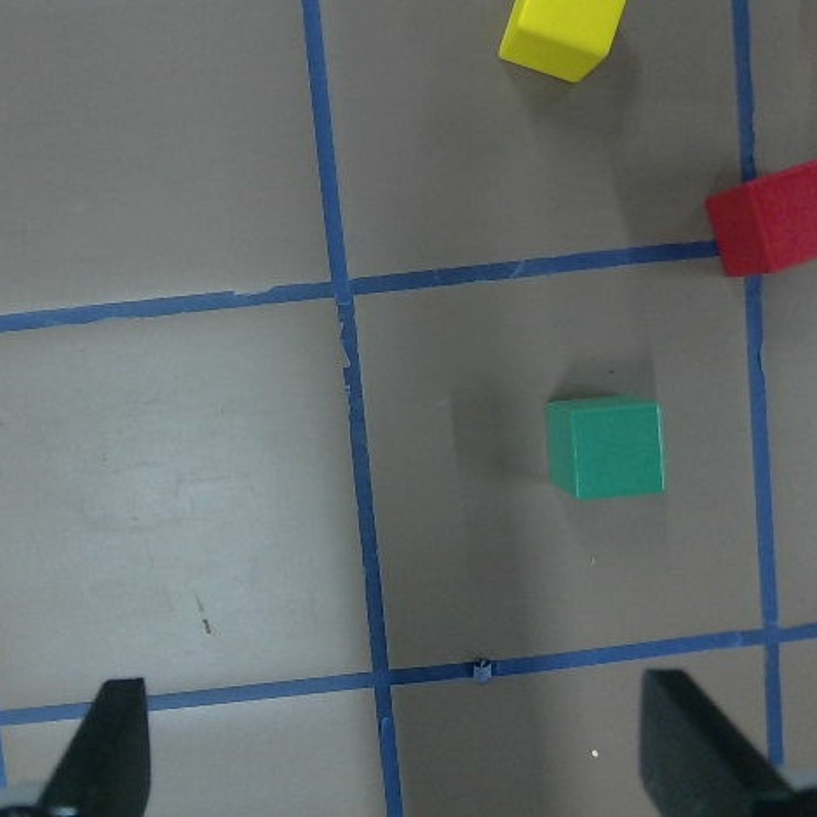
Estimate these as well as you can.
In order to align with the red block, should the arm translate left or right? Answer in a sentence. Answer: I'm going with right.
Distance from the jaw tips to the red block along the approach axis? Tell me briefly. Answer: Looks like 282 millimetres.
